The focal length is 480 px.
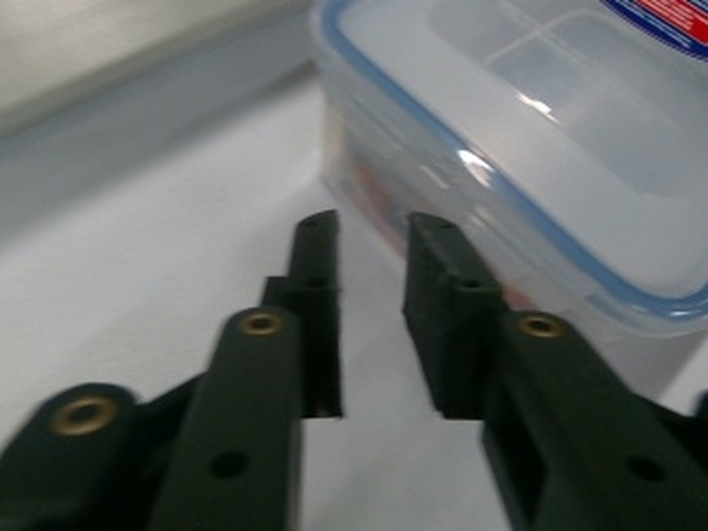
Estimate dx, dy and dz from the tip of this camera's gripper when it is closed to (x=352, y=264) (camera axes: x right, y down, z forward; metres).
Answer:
(-0.007, -0.002, 0.058)

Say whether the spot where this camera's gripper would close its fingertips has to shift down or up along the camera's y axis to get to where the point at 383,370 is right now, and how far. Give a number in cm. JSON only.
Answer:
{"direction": "down", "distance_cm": 3.1}

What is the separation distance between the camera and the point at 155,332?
150 millimetres

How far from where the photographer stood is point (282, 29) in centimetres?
22.3

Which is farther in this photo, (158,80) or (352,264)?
(158,80)

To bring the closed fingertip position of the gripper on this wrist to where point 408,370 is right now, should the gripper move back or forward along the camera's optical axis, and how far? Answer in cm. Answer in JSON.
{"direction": "forward", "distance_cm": 4.2}

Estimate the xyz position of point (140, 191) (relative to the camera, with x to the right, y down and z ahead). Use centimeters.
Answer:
(-7.8, -2.7, 17.4)

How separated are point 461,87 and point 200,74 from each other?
0.13m

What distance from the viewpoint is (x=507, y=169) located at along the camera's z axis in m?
0.11

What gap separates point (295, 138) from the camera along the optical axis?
193mm

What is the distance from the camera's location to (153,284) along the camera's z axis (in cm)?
15.8

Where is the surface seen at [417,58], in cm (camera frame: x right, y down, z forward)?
(1.7, -5.5, 12.7)

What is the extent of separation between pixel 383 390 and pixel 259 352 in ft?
0.29

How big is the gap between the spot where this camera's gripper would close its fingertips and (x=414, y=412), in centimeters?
5.7

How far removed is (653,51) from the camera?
135mm

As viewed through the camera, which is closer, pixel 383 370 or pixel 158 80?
pixel 383 370

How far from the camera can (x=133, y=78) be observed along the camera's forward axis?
0.633 feet

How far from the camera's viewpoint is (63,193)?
0.17m

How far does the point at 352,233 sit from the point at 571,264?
0.09 metres

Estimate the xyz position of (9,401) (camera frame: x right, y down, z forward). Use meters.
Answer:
(-0.100, 0.040, 0.136)

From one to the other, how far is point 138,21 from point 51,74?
4.2 centimetres

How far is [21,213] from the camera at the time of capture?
164 millimetres

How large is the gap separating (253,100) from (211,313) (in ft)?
0.32
